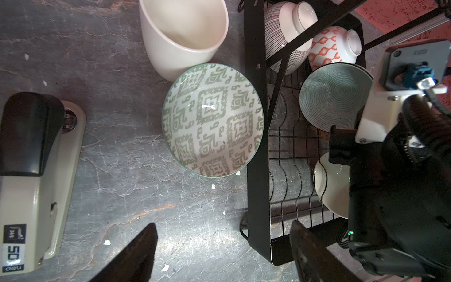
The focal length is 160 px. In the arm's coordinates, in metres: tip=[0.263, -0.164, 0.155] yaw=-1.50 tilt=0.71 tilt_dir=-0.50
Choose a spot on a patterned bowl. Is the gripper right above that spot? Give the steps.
Patterned bowl: pixel (212, 119)
Going straight down, the gripper lands at: (178, 189)
Gap right in the picture ≈ 0.039 m
Gap up in the picture ≈ 0.092 m
Picture right, in the arm's axes = (cos(yaw), sin(yaw)) = (cos(-1.50), sin(-1.50)) = (0.071, -0.997)
Picture up, in the arm's axes = (-sin(yaw), cos(yaw)) = (0.997, 0.071)
Move = gap right * picture right + gap up * picture up = 0.039 * (0.071, -0.997) + 0.092 * (0.997, 0.071) = (0.094, -0.032) m
Goal = tip + move = (0.263, -0.164) + (0.094, -0.032) = (0.357, -0.196) m
Length of the move = sqrt(0.094^2 + (-0.032)^2) = 0.099 m
Lined up (within 0.02 m)? 0.099 >= 0.02, so no
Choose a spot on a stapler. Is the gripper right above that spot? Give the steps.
Stapler: pixel (43, 122)
Going straight down, the gripper lands at: (178, 189)
Gap right in the picture ≈ -0.120 m
Gap up in the picture ≈ 0.068 m
Picture right, in the arm's axes = (cos(yaw), sin(yaw)) = (cos(-1.50), sin(-1.50)) = (0.071, -0.997)
Picture up, in the arm's axes = (-sin(yaw), cos(yaw)) = (0.997, 0.071)
Move = gap right * picture right + gap up * picture up = -0.120 * (0.071, -0.997) + 0.068 * (0.997, 0.071) = (0.059, 0.124) m
Goal = tip + move = (0.263, -0.164) + (0.059, 0.124) = (0.322, -0.040) m
Length of the move = sqrt(0.059^2 + 0.124^2) = 0.137 m
Lined up (within 0.02 m)? 0.137 >= 0.02, so no
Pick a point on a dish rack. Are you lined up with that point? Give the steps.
Dish rack: pixel (265, 221)
Going straight down, the gripper lands at: (178, 189)
Gap right in the picture ≈ 0.099 m
Gap up in the picture ≈ -0.034 m
Picture right, in the arm's axes = (cos(yaw), sin(yaw)) = (cos(-1.50), sin(-1.50)) = (0.071, -0.997)
Picture up, in the arm's axes = (-sin(yaw), cos(yaw)) = (0.997, 0.071)
Move = gap right * picture right + gap up * picture up = 0.099 * (0.071, -0.997) + (-0.034) * (0.997, 0.071) = (-0.027, -0.101) m
Goal = tip + move = (0.263, -0.164) + (-0.027, -0.101) = (0.236, -0.265) m
Length of the move = sqrt((-0.027)^2 + (-0.101)^2) = 0.105 m
Lined up (within 0.02 m)? 0.105 >= 0.02, so no
